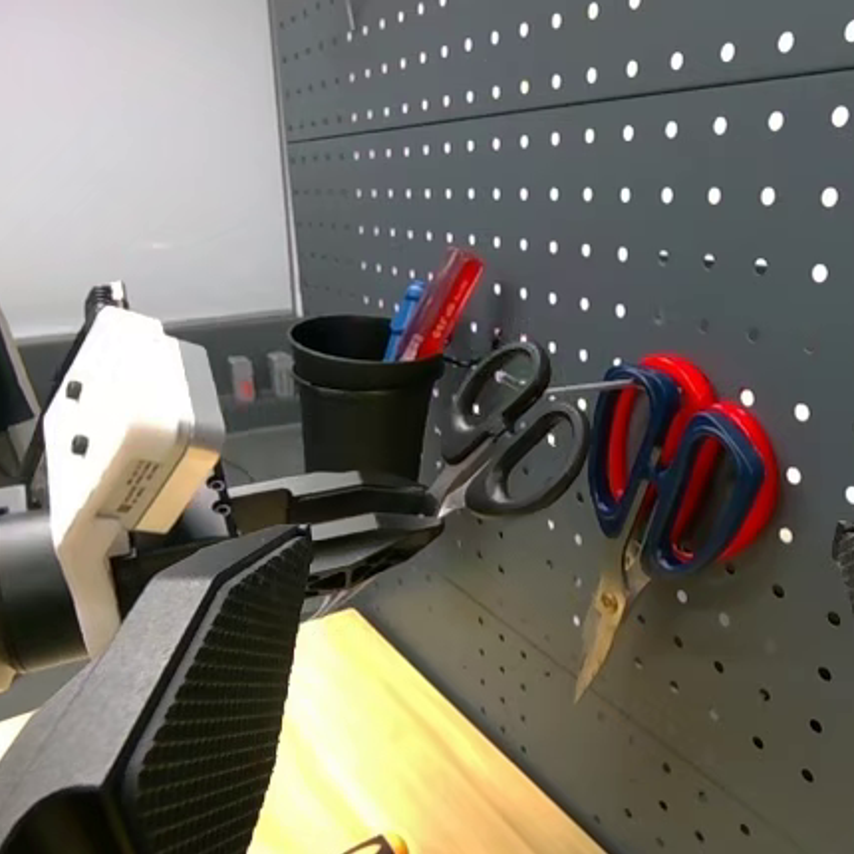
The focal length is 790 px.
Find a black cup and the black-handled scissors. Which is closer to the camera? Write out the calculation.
Black cup: pixel (364, 402), depth ≈ 37.2 cm
Black-handled scissors: pixel (483, 451), depth ≈ 27.4 cm
Comparison: 27.4 < 37.2
Answer: black-handled scissors
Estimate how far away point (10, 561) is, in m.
0.214
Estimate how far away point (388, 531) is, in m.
0.266
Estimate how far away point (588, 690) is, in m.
0.413
